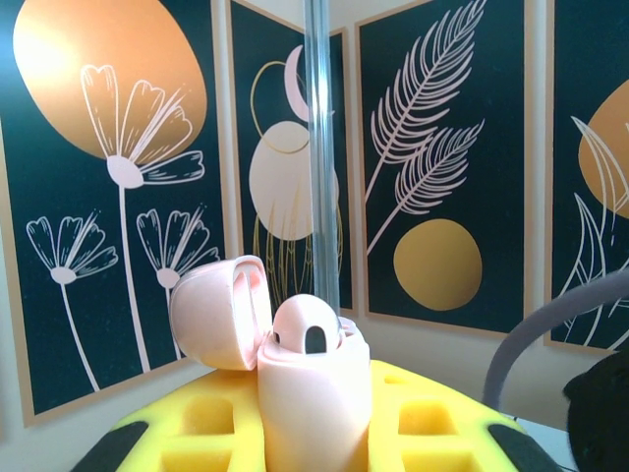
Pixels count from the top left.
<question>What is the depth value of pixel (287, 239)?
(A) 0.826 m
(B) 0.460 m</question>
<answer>A</answer>
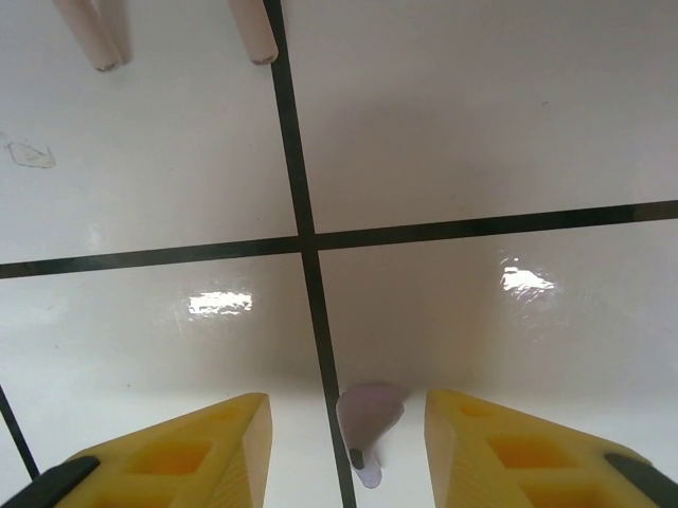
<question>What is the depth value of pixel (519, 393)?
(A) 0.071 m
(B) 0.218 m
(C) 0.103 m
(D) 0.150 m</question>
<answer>C</answer>
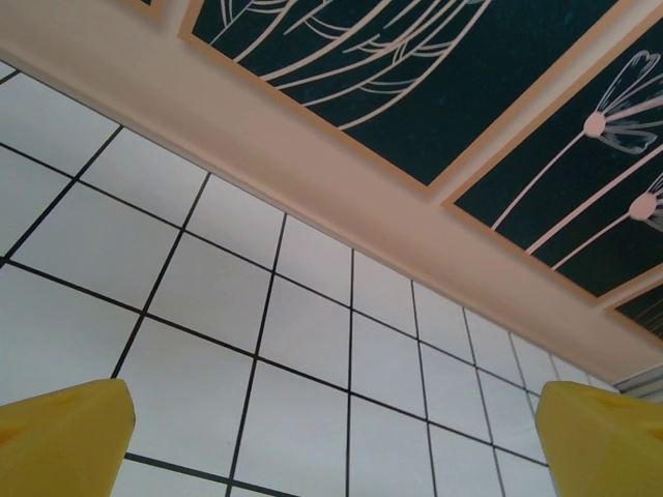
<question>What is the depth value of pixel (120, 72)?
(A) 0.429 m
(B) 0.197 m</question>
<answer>A</answer>
